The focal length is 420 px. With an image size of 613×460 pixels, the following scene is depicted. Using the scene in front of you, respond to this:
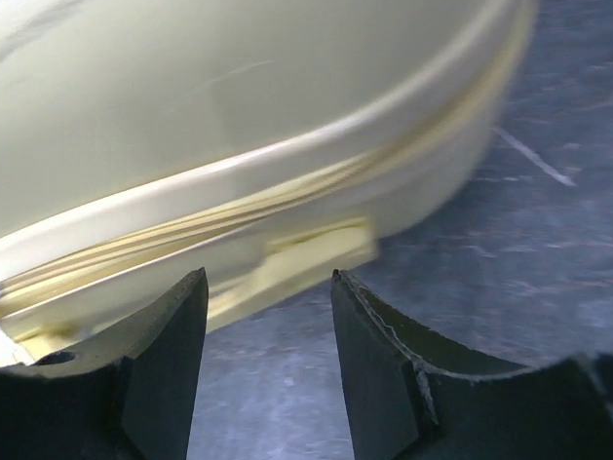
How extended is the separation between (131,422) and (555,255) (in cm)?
22.1

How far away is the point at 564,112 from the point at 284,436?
0.240 metres

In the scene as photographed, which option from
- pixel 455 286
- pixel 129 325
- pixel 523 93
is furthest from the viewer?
pixel 523 93

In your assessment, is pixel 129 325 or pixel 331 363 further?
pixel 331 363

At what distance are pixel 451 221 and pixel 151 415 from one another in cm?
20.5

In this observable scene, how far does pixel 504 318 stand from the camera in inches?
8.71

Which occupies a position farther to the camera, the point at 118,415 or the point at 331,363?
the point at 331,363

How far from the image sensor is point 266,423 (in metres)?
0.240

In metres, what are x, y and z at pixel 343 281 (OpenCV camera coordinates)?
(0.011, 0.016, 0.130)

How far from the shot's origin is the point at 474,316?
0.226 meters

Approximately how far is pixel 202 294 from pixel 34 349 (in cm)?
11.9

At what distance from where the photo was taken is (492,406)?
48mm

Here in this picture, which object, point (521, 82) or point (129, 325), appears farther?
point (521, 82)

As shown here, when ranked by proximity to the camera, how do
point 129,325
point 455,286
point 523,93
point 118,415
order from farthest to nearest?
point 523,93
point 455,286
point 129,325
point 118,415

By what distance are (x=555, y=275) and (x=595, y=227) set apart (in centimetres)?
3.2

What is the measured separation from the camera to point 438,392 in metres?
0.055

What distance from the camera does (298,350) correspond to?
0.815ft

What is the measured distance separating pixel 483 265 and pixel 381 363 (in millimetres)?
171

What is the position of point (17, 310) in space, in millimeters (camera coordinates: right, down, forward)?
(-124, 35, 170)

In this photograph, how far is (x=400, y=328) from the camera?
9.2 centimetres

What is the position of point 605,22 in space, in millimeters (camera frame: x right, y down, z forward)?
(172, -120, 256)

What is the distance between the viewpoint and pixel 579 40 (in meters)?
0.258

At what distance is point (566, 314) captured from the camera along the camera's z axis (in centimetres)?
21.4
